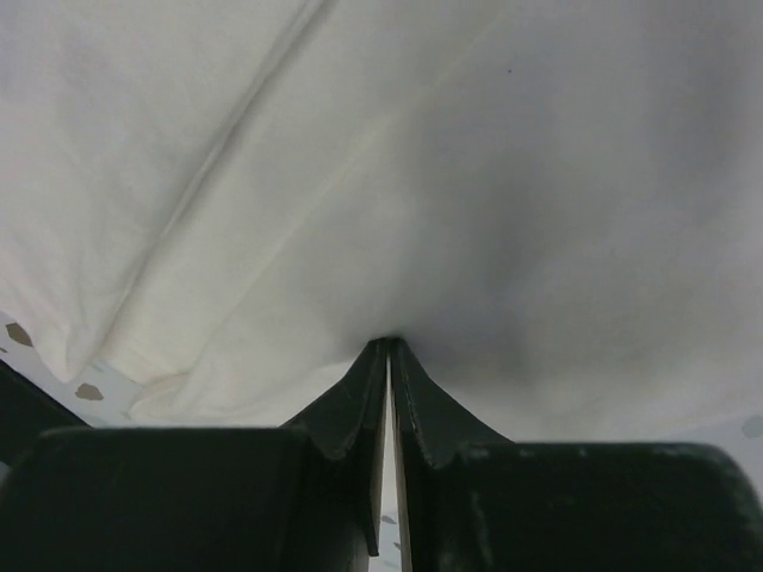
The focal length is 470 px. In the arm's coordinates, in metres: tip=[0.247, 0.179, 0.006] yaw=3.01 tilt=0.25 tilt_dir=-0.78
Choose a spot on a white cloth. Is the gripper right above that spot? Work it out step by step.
White cloth: at (513, 185)
Where the gripper would land: (388, 344)
Gap right in the image: about 0.029 m
Gap up in the image: about 0.059 m
Image right, in the arm's axes = (cos(yaw), sin(yaw)) = (cos(3.01), sin(3.01)) = (-0.991, 0.131)
Image up, in the arm's axes = (-sin(yaw), cos(yaw)) = (-0.131, -0.991)
Move = gap right * image right + gap up * image up = 0.029 * (-0.991, 0.131) + 0.059 * (-0.131, -0.991) = (-0.036, -0.055) m
New position = tip + move = (0.247, 0.179) + (-0.036, -0.055) = (0.211, 0.124) m
Length of the move = sqrt((-0.036)^2 + (-0.055)^2) = 0.066 m
Lined up (within 0.02 m)? 0.066 >= 0.02, so no
